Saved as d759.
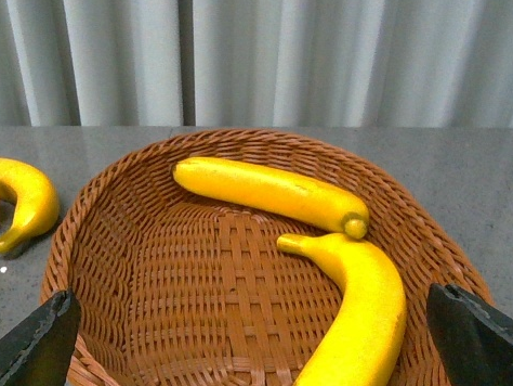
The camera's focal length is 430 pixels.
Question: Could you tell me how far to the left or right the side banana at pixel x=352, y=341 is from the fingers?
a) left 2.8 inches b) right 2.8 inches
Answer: b)

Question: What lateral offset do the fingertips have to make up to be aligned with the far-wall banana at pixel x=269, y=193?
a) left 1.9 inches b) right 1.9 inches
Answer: b)

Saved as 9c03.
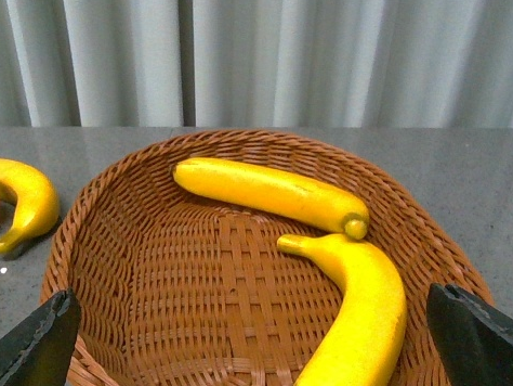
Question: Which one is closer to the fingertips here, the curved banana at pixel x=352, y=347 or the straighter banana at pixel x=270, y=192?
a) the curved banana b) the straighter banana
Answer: a)

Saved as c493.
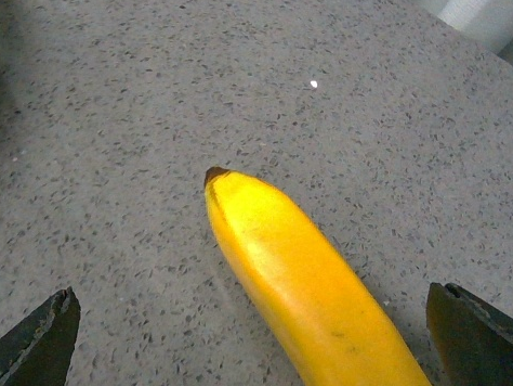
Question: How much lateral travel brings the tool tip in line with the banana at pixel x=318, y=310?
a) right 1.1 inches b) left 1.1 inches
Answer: a)

